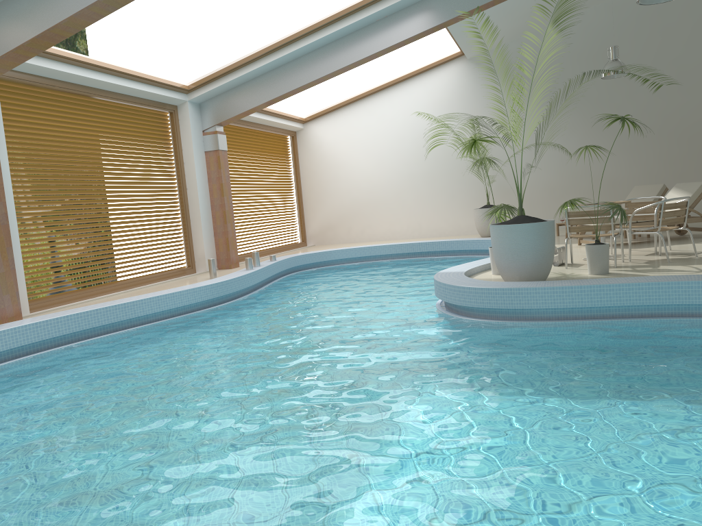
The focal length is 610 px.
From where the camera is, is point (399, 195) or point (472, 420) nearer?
point (472, 420)

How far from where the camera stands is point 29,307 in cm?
754

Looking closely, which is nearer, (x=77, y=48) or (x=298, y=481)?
(x=298, y=481)

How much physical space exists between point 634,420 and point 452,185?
12.0 m

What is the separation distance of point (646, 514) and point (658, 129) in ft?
42.3

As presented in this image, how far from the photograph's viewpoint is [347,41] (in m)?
10.1

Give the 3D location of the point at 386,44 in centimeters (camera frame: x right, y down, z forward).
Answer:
(58, -356, 990)

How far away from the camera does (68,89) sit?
838 cm

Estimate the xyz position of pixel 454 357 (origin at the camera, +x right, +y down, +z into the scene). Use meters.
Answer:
(0.80, 0.73, 4.71)

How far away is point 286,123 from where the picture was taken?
14764mm

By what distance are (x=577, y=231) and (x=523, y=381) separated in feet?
12.5

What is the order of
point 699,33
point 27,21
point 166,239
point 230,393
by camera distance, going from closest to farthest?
point 230,393, point 27,21, point 166,239, point 699,33

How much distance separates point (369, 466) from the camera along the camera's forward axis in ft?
9.47

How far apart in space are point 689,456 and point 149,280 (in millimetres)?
8549

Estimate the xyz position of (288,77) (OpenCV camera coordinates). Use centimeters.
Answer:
(-108, -320, 1049)

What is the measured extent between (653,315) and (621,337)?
2.78 ft

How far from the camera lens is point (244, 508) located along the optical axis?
2586 mm

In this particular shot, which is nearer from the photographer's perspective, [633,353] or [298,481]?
[298,481]

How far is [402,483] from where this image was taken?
106 inches

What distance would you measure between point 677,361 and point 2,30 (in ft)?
22.0

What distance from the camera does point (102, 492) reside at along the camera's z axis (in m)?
2.86

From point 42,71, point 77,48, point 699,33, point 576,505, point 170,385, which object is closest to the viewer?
point 576,505

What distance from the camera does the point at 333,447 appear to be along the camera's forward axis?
10.3 feet
